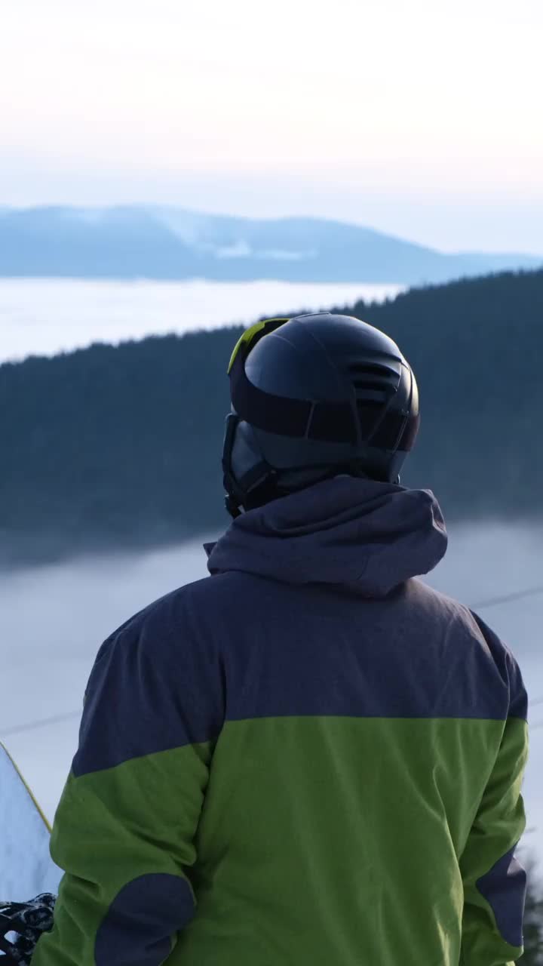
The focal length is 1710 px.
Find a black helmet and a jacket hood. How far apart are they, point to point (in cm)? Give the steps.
Black helmet: pixel (315, 407), depth ≈ 215.2 cm
Jacket hood: pixel (338, 536), depth ≈ 205.3 cm
Difference across the image ≈ 16.2 cm
Depth difference = 215.2 - 205.3 = 9.9 cm
Straight-line distance = sqrt(difference across the image^2 + depth difference^2) = sqrt(16.2^2 + 9.9^2) = 19.0 cm
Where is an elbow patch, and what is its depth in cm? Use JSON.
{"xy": [506, 896], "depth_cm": 229.4}
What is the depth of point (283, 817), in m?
2.014
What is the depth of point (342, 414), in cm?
215.3
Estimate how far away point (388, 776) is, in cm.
205.9
